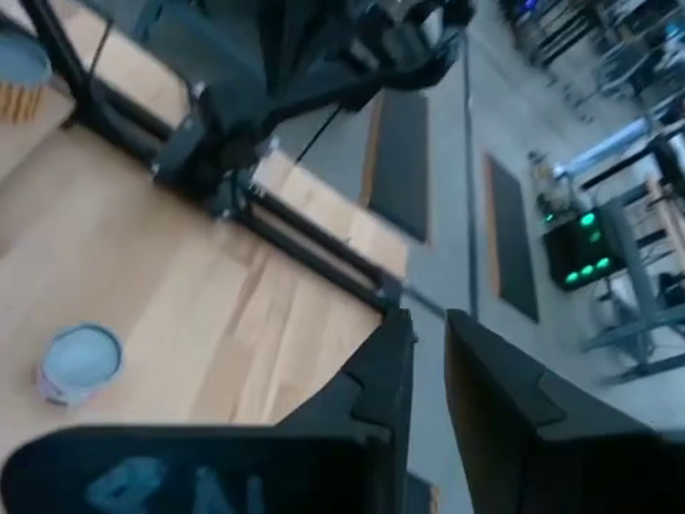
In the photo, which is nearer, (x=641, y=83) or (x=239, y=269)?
(x=239, y=269)

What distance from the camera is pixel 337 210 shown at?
0.842m

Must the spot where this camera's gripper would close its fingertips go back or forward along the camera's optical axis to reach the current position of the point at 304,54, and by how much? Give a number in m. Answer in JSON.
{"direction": "forward", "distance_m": 0.255}

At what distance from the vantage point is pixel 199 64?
197.9 cm

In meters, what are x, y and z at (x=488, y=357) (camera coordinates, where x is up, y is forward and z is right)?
(-0.017, 0.076, 0.025)

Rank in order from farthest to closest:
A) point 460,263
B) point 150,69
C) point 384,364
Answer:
point 460,263
point 150,69
point 384,364

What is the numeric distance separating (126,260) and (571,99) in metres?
6.559

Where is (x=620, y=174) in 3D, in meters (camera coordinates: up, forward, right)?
(0.798, 4.270, 2.701)

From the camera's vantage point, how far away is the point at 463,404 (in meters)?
0.085

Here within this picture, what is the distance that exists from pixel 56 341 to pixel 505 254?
9.952 ft

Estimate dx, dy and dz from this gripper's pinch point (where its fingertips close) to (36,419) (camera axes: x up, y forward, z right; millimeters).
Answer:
(-132, 336, -300)

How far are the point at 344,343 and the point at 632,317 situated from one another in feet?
11.360

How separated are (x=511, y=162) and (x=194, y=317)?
3.959 metres

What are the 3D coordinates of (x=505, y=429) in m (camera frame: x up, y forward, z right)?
(-0.025, 0.064, 0.023)

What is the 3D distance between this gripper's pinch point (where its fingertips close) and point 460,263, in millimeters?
2686

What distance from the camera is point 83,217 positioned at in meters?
0.559

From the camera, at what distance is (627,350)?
321.5 centimetres

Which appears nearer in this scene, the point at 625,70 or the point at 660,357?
the point at 660,357

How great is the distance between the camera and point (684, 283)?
9.173 ft

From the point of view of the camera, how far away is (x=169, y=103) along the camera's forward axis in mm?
712

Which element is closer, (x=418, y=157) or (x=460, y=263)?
(x=460, y=263)

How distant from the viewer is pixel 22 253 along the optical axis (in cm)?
50.2

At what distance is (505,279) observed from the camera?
9.720ft

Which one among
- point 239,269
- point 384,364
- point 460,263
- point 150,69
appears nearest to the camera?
point 384,364

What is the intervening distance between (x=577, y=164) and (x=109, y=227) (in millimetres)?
4896

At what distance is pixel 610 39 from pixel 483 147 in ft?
9.822

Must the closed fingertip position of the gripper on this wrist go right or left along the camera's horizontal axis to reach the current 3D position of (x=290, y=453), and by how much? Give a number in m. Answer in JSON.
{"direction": "left", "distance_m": 0.022}
